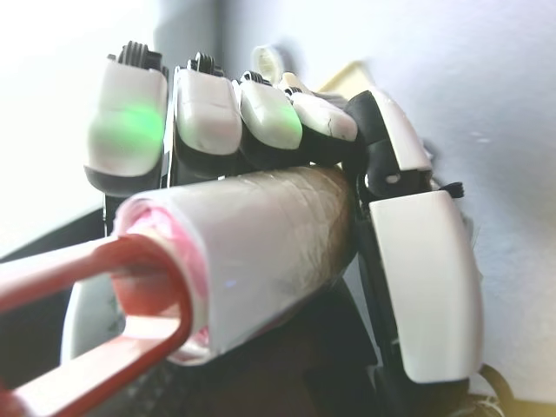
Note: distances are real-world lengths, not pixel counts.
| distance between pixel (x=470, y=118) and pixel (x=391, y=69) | 7.1 centimeters |
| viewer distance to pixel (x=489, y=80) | 17.2 centimeters |
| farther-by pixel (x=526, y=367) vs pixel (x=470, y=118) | 8.4 centimeters |
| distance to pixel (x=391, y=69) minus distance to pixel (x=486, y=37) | 5.4 centimeters |
